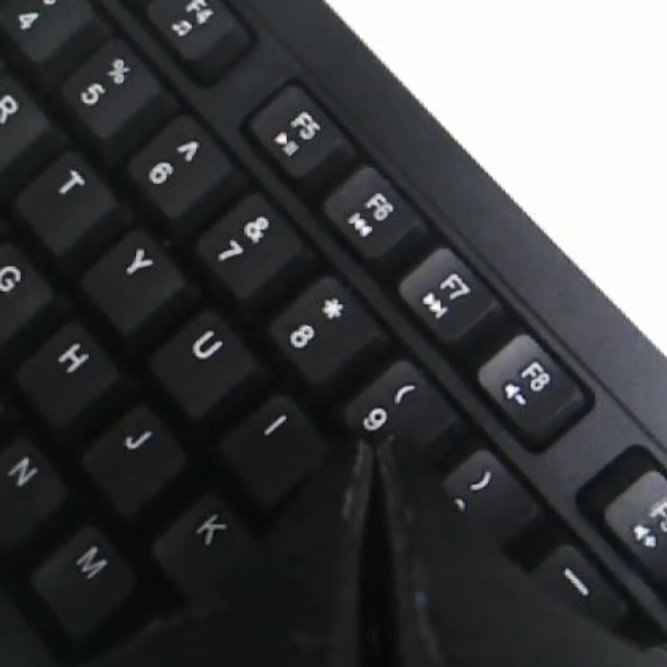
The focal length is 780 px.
**Question:** relative position of the keyboard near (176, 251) wrt fingertips in gripper coords
Give it in cm.
**Answer:** left: 3; up: 4; forward: 3

